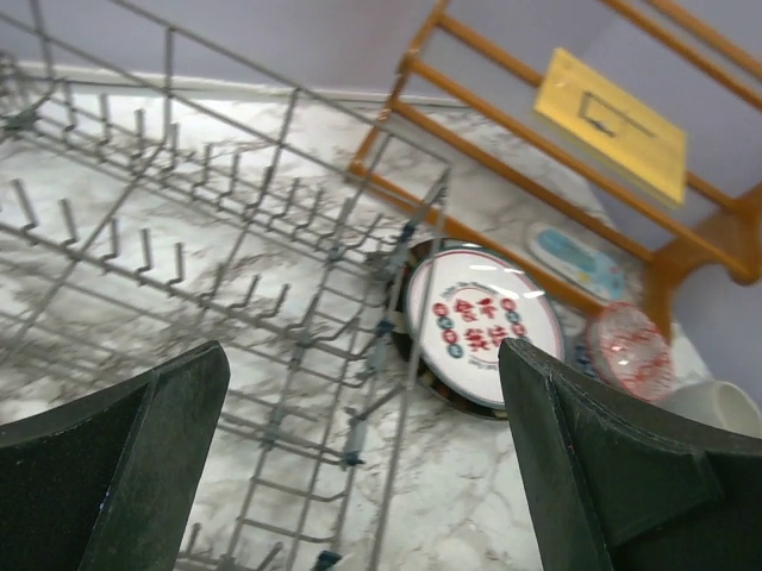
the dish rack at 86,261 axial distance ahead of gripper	195 mm
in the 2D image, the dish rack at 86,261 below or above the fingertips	above
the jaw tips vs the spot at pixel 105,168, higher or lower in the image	lower
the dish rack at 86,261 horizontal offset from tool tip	left: 247 mm
